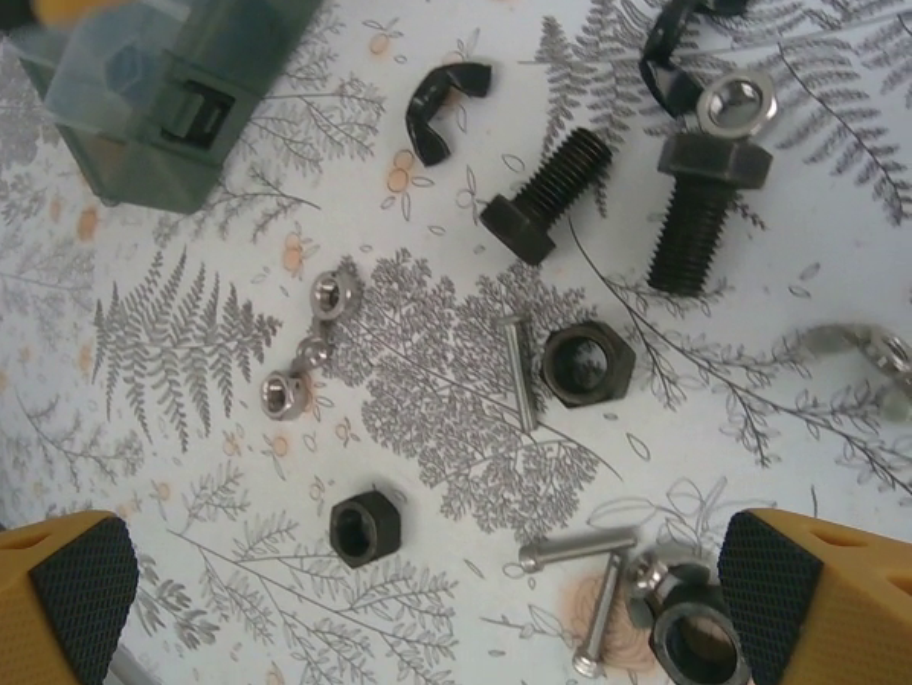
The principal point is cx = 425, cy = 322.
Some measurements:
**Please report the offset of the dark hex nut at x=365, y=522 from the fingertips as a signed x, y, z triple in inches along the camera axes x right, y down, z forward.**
(-0.9, 1.6, 5.1)

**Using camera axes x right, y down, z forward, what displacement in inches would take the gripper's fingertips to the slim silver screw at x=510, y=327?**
(1.0, -1.3, 3.8)

